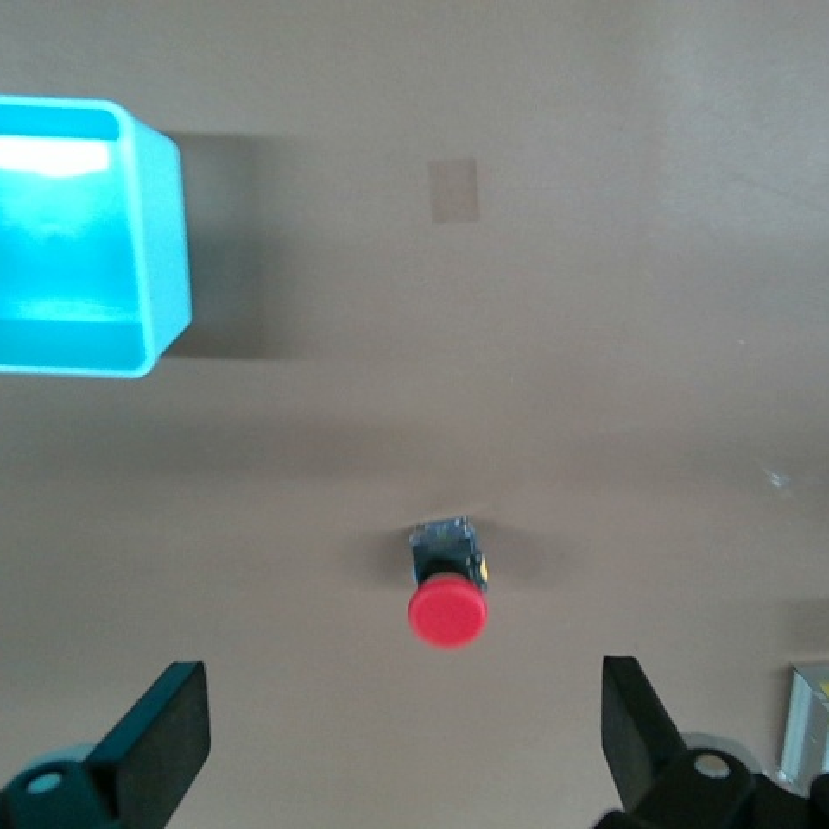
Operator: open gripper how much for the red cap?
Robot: 3.7 cm
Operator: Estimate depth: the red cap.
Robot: 32.2 cm
